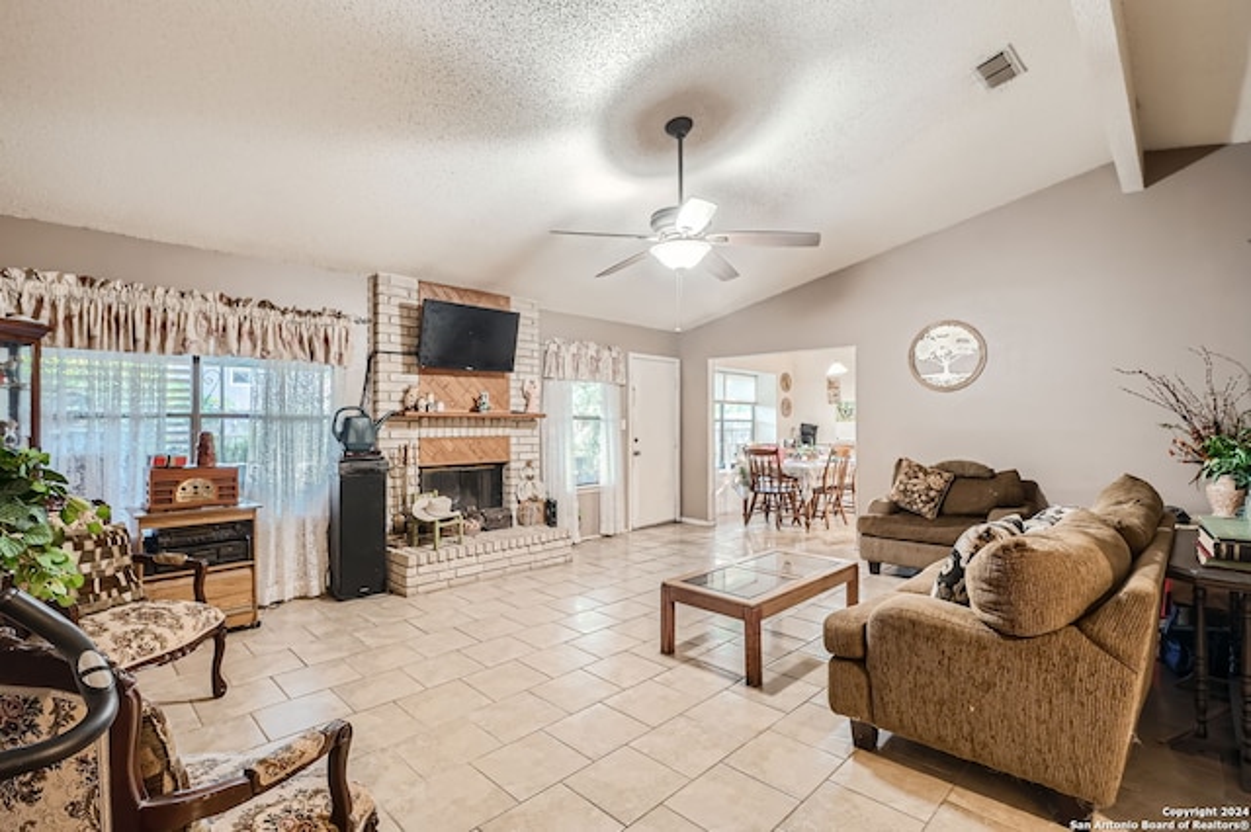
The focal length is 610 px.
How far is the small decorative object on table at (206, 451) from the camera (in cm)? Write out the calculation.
Edges: (206, 430), (206, 467)
Real size ≈ 23.2 cm
Size in the image = 467 − 430 = 37 px
Depth = focal length × real size ÷ size in the image = 610 × 23.2 ÷ 37 = 382.5 cm
